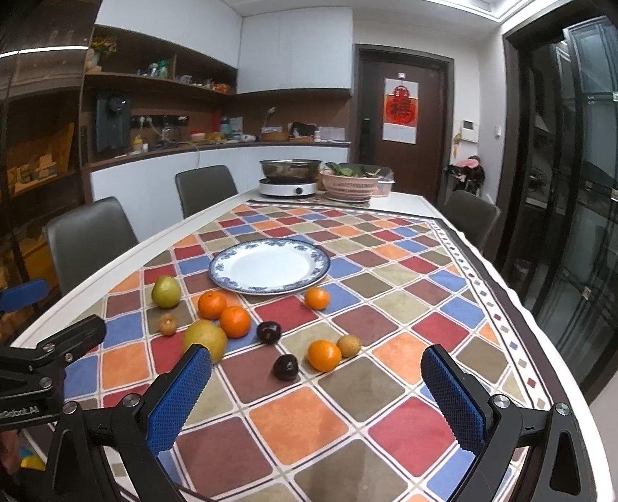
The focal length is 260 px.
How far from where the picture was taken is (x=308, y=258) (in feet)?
1.58

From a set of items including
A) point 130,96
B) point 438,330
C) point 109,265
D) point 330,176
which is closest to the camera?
point 438,330

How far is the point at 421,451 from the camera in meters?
0.15

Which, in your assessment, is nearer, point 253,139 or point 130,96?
point 130,96

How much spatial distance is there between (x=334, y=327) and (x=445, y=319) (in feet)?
0.54

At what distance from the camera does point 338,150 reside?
6.565 feet

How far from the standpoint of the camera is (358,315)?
334 mm

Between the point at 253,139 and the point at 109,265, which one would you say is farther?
the point at 253,139

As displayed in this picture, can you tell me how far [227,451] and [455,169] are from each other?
2.41 meters

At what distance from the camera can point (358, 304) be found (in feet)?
1.18

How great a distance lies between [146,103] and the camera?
1.29 m

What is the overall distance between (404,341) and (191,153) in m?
1.56

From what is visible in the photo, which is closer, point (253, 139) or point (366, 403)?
point (366, 403)

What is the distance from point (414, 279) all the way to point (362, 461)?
0.34 metres

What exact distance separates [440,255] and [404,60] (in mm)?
2430

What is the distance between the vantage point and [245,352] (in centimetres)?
26.7

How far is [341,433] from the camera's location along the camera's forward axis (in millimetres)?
177

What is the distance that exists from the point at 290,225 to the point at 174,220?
3.185ft

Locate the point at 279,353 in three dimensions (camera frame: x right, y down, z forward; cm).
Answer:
(-3.3, 11.3, 26.9)

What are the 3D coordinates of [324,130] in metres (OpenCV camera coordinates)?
(0.135, -1.105, 2.158)

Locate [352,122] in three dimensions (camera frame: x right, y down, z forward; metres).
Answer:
(0.388, -1.190, 2.127)

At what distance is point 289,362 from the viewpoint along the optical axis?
231 mm

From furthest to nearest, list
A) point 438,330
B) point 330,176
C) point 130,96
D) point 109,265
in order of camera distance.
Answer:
point 130,96, point 330,176, point 109,265, point 438,330
